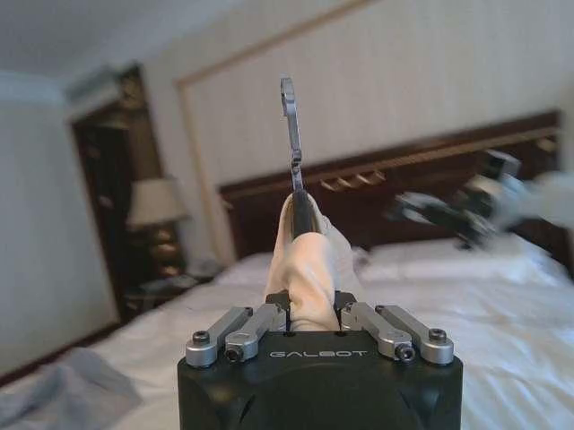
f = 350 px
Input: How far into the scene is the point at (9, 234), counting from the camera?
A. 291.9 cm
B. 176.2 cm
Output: A
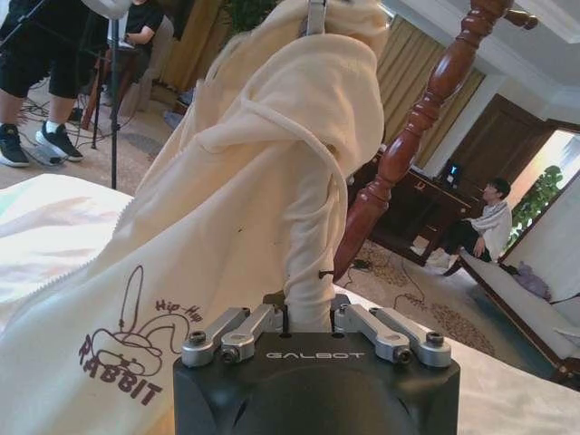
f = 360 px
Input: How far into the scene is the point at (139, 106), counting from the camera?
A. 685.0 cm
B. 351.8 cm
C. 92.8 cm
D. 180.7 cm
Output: B
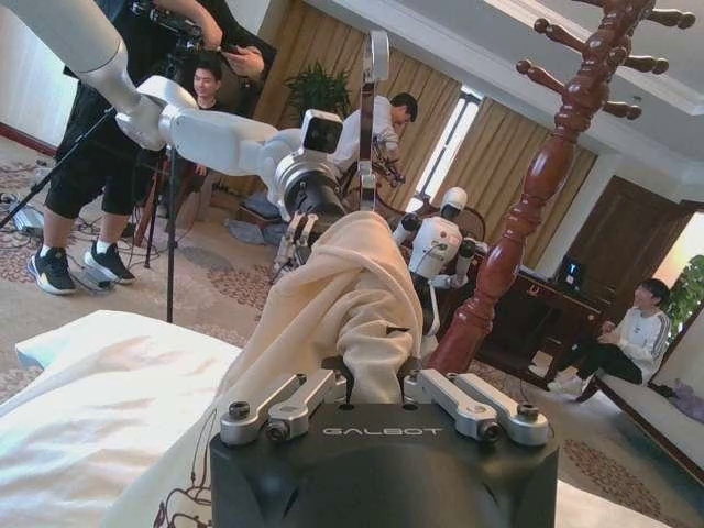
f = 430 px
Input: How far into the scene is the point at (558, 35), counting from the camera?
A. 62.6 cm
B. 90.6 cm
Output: B
